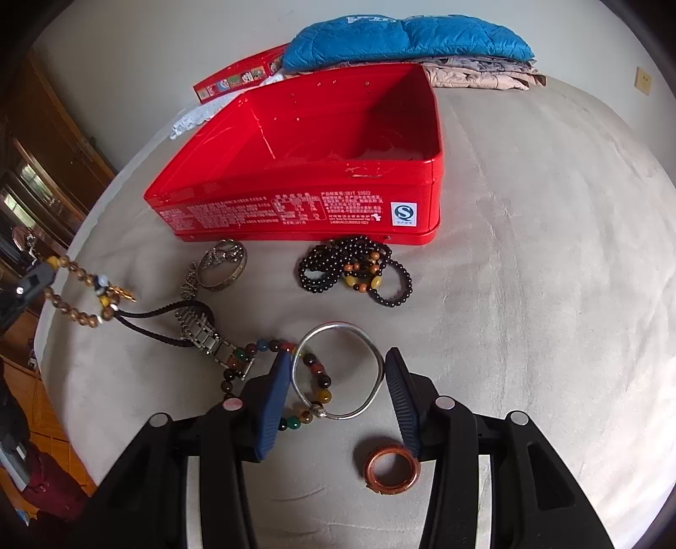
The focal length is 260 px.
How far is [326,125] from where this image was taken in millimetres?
283

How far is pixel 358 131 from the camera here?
260 mm

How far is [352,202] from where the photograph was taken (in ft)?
0.483

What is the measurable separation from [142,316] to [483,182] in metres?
0.335

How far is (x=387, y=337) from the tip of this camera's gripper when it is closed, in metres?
0.033

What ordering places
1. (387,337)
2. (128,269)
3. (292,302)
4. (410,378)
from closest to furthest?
(410,378)
(387,337)
(292,302)
(128,269)

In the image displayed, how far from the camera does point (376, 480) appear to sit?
0.344 ft

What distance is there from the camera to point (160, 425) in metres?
0.060

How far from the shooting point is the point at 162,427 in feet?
0.196

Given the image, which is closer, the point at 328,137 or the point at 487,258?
the point at 487,258

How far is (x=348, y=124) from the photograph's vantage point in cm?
27.4

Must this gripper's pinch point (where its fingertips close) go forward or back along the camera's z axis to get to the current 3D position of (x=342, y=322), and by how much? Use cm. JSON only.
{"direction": "forward", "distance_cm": 2.7}

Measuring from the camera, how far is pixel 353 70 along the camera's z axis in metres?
0.234

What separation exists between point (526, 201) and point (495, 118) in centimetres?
16.5

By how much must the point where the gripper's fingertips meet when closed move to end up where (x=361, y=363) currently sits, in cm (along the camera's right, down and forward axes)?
(1.2, 0.6, 1.2)

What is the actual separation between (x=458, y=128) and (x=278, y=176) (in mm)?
226

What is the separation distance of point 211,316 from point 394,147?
228 mm

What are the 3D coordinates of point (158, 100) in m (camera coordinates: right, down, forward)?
(-0.741, -0.774, 0.659)

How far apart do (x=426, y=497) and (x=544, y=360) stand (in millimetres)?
103

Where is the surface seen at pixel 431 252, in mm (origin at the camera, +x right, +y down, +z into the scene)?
(63, -24, 165)

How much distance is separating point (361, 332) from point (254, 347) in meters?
0.067

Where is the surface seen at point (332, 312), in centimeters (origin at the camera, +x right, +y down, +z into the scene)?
(-0.3, 1.5, 16.0)

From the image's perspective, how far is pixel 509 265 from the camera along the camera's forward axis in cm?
14.7

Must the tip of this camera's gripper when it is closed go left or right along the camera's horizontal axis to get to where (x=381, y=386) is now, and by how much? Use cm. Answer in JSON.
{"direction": "right", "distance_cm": 2.3}

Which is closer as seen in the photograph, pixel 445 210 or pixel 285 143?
pixel 445 210

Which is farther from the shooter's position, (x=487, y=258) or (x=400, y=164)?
(x=487, y=258)

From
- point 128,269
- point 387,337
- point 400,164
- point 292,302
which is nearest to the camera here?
point 400,164
